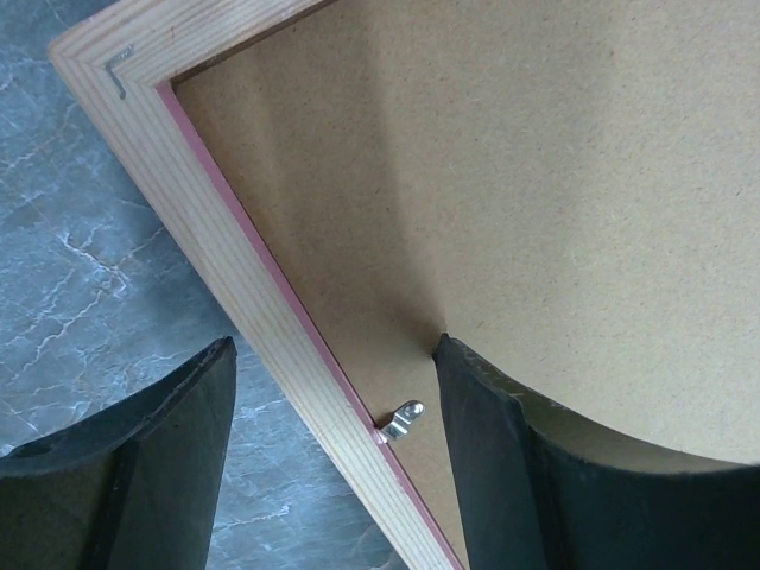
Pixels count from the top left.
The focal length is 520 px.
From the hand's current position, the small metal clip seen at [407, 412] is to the right.
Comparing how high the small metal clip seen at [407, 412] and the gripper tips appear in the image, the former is lower.
